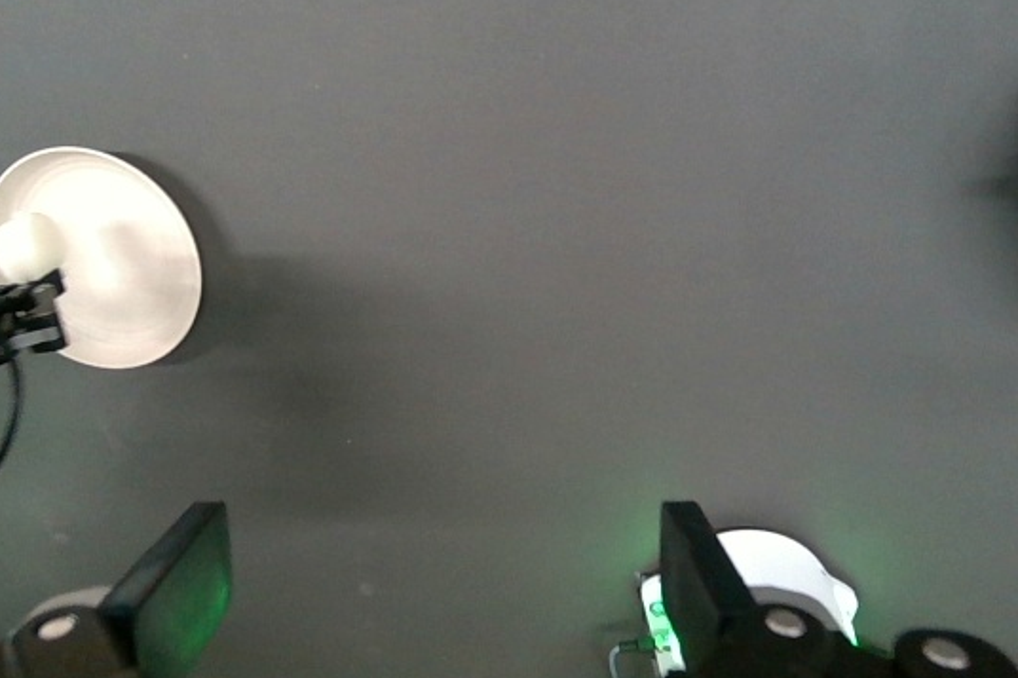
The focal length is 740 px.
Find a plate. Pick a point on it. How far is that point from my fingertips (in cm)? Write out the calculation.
Where the fingertips would meet: at (431, 536), depth ≈ 16.4 cm
Plate: at (124, 268), depth ≈ 64.1 cm
Ahead = object depth - fingertip depth = 64.1 - 16.4 = 47.7 cm
Right of the fingertips ≈ -30.1 cm
Down from the fingertips ≈ -6.0 cm
Straight-line distance = √(ahead² + right² + down²) = √(47.7² + (-30.1)² + (-6.0)²) = 56.7 cm
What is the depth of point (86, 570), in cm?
77.7
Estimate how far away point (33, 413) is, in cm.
71.8
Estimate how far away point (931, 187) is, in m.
0.543
